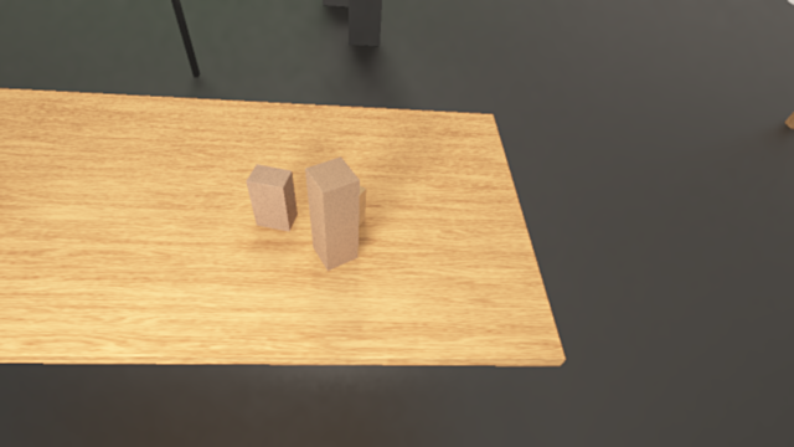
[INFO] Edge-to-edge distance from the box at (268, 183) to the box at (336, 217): 6.3 cm
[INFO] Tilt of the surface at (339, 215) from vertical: 0 deg
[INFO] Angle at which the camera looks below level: 48 deg
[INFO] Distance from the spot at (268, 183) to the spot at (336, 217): 15.9 cm
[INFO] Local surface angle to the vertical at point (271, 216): 0 deg
